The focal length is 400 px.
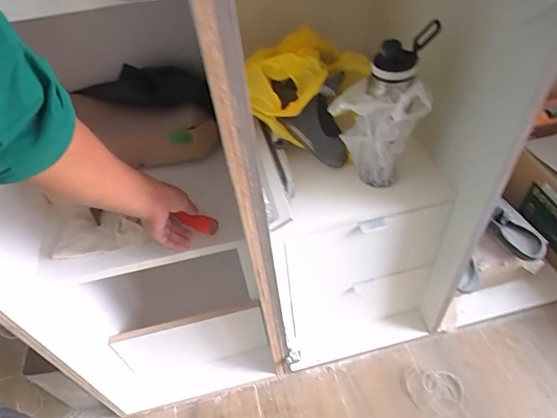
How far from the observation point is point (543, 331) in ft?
3.461

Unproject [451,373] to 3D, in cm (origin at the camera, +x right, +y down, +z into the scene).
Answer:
(41.8, 39.7, 97.8)

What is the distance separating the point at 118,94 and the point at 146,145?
128mm

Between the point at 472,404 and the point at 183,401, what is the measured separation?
0.686 m

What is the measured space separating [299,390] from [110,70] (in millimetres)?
867

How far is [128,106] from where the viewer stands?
837 millimetres

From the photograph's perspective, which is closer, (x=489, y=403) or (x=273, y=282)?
(x=273, y=282)

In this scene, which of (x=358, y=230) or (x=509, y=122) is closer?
(x=509, y=122)

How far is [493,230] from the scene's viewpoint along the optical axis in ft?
3.307

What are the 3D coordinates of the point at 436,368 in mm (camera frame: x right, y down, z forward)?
(386, 391, 990)

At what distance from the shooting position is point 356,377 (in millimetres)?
991

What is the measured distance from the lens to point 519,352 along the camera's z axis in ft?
3.339

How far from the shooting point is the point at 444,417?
0.922 meters

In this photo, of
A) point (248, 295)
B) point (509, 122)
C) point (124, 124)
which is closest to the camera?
point (509, 122)

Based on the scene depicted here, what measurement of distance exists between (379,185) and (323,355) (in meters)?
0.477

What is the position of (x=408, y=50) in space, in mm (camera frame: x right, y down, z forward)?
(199, -244, 622)

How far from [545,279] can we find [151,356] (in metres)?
1.051

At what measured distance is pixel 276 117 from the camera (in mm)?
778

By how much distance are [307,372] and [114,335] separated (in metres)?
0.463

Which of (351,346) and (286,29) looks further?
(351,346)

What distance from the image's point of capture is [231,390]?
3.256 ft

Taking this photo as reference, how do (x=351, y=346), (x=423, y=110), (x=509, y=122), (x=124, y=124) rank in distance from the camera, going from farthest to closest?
(x=351, y=346), (x=124, y=124), (x=423, y=110), (x=509, y=122)

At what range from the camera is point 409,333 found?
3.385 ft
